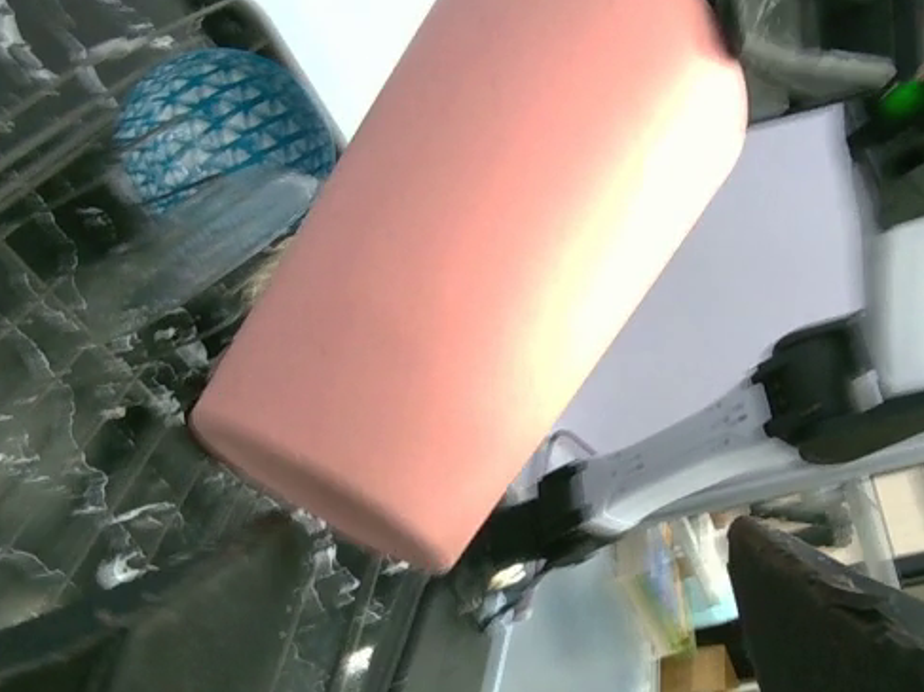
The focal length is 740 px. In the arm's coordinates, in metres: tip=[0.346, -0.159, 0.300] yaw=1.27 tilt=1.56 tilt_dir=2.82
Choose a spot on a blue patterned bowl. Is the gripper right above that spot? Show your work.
Blue patterned bowl: at (215, 110)
Where the gripper would land: left of the picture
Gap right in the picture ≈ -0.006 m (measured parallel to the ground, though from here the point appears right of the landing spot)
Gap up in the picture ≈ 0.332 m
Picture right, in the arm's axes = (cos(yaw), sin(yaw)) = (cos(1.27), sin(1.27)) = (0.296, 0.955)
Picture up, in the arm's axes = (-sin(yaw), cos(yaw)) = (-0.955, 0.296)
Move = gap right × picture right + gap up × picture up = -0.006 × (0.296, 0.955) + 0.332 × (-0.955, 0.296) = (-0.319, 0.093) m
Target = tip + move = (0.346, -0.159) + (-0.319, 0.093) = (0.027, -0.066) m
Distance to move = √((-0.319)² + 0.093²) = 0.332 m
Lined up (within 0.02 m)? 0.332 ≥ 0.02, so no
